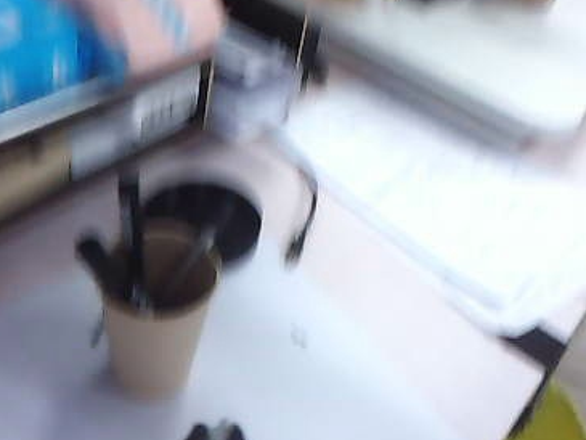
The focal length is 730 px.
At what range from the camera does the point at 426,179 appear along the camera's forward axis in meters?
0.724

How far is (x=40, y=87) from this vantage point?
49.3 centimetres

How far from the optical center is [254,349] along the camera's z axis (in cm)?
53.8

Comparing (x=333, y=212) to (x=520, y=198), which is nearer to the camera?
(x=333, y=212)

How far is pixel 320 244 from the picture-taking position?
2.066 ft

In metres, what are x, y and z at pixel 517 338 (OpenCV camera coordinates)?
(0.177, 0.092, 0.587)

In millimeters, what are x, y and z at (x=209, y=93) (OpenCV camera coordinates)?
(-74, -112, 638)

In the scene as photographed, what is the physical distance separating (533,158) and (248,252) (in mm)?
364

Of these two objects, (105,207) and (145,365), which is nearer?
(145,365)

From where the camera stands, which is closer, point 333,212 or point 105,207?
point 105,207

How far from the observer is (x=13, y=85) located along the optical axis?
0.475m

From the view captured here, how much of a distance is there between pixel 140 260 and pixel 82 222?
0.516 feet

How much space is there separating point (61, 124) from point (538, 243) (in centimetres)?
43.3

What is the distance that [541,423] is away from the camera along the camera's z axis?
139.2 cm

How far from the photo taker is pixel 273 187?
0.677m

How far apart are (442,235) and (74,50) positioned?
0.355 metres

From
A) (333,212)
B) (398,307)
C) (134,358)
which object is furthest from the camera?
(333,212)

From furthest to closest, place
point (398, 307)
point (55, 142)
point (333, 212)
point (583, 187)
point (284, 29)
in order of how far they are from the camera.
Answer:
point (583, 187), point (284, 29), point (333, 212), point (398, 307), point (55, 142)

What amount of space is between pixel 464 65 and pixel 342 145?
0.177 meters

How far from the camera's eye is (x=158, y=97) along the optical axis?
583 millimetres

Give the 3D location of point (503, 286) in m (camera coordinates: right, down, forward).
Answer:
(0.179, 0.056, 0.627)

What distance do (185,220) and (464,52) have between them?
1.322ft

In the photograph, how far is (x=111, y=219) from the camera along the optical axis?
611mm
